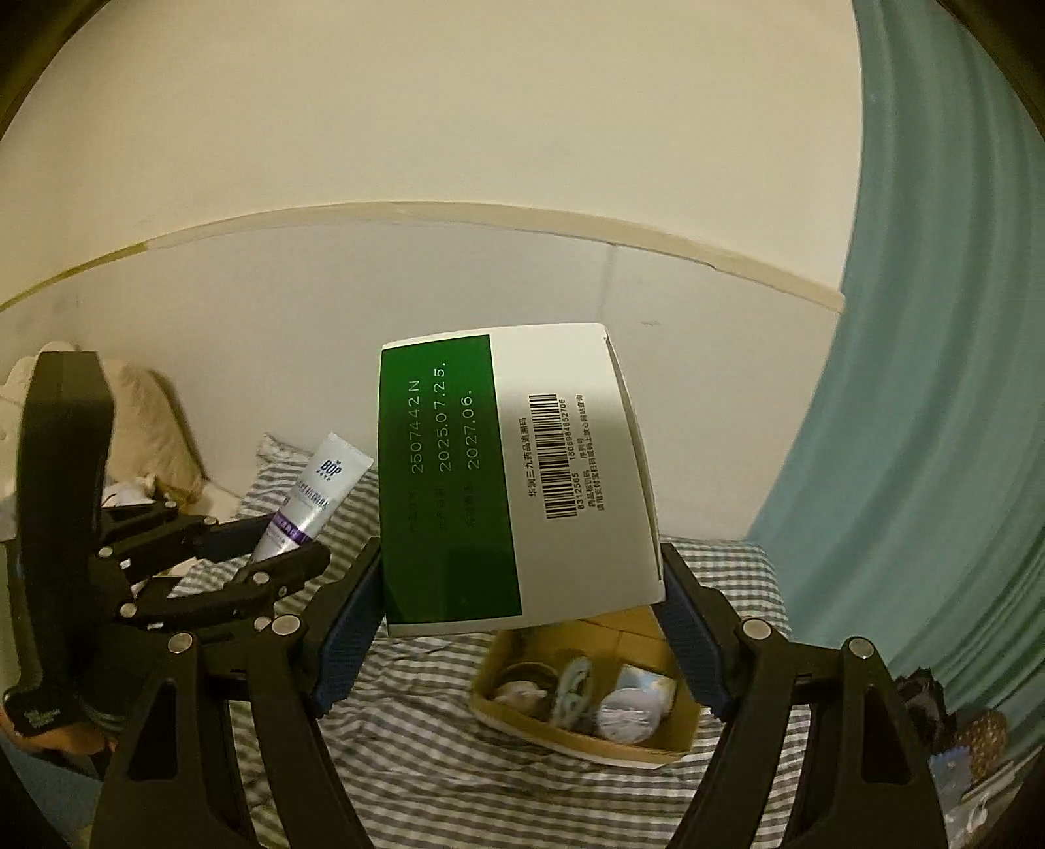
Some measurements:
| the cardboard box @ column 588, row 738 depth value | 27.3 cm |
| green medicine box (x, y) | column 509, row 477 |
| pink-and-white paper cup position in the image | Not in this picture |
